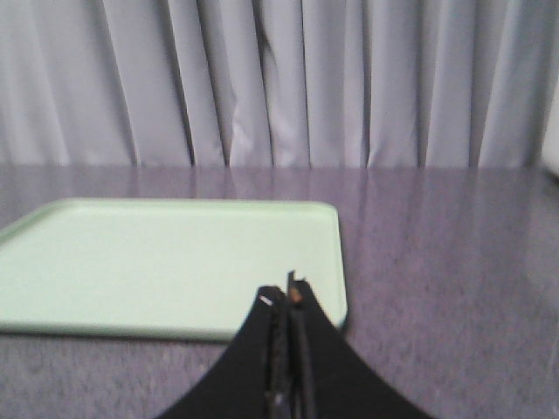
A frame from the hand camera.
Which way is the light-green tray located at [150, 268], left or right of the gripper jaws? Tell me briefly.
The light-green tray is positioned to the gripper's left.
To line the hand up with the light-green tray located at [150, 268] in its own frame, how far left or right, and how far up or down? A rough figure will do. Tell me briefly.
Move the gripper 13 cm left and 14 cm down.
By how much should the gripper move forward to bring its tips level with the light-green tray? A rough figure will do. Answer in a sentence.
In the pointing direction, the distance still to close between the jaws and the light-green tray is 27 cm.
